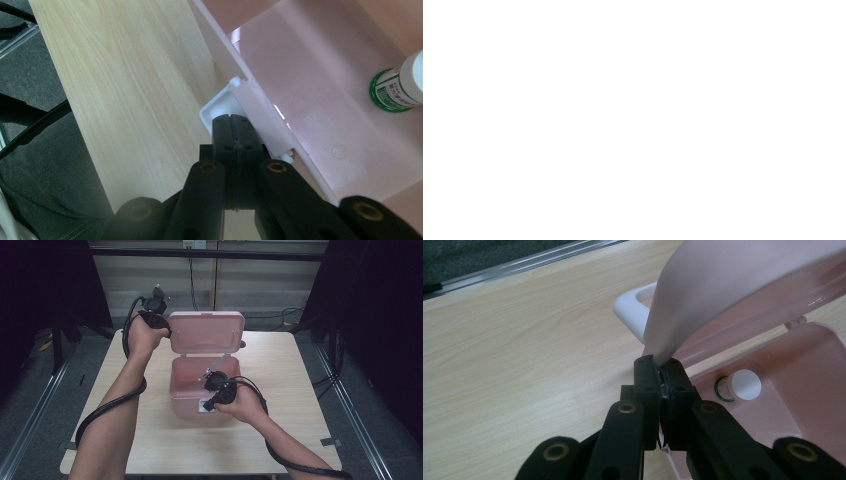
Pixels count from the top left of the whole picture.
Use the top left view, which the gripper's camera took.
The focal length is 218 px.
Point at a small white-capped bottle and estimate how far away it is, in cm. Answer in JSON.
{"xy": [398, 87], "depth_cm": 16.0}
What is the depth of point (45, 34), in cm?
26.7
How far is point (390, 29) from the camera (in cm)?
19.5
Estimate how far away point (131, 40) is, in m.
0.246
